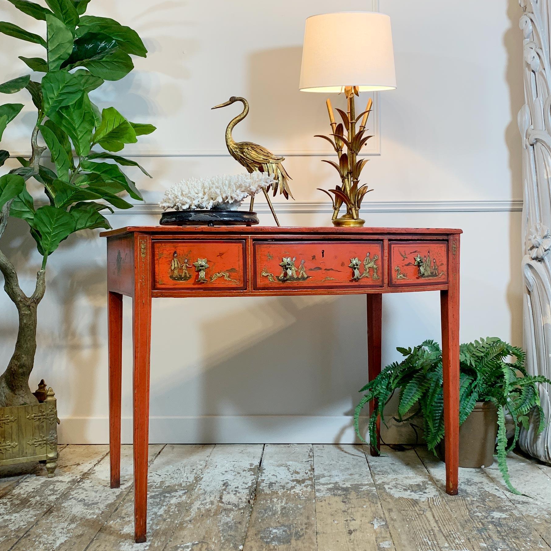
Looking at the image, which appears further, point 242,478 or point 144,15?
point 144,15

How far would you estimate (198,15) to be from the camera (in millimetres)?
2191

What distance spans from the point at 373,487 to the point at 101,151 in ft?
5.08

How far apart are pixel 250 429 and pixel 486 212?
1241 millimetres

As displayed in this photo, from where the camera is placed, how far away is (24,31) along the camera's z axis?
1.89m

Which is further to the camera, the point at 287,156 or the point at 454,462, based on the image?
the point at 287,156

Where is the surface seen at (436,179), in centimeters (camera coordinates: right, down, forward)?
(62, -37, 220)

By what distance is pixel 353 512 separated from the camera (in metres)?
1.57

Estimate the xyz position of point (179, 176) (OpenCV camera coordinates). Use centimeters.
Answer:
(-37, -38, 221)

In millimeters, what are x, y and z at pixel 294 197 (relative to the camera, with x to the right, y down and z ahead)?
(74, -302, 2212)

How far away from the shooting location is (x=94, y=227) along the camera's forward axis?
6.44 ft

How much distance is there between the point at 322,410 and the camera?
7.33 ft

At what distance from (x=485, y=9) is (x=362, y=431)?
1682mm

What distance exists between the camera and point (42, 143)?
7.33 ft

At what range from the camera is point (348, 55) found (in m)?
1.75

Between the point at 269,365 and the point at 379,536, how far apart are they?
909 mm

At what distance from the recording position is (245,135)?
2.20m

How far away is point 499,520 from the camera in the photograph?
1506 millimetres

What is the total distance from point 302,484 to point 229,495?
23cm

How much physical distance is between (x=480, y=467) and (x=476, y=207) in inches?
37.4

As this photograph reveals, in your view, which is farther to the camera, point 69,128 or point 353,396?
point 353,396
